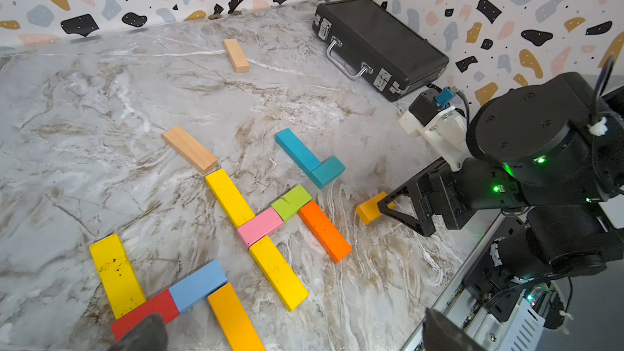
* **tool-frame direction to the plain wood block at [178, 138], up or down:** down
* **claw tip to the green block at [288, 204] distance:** 11.4 inches
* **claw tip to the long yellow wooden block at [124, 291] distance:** 10.7 inches
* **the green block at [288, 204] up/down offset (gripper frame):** 4.7 inches down
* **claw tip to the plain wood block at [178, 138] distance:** 14.6 inches
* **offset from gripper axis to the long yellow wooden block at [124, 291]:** 7.3 inches to the left, 5.7 inches down
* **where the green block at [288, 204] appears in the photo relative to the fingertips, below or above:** above
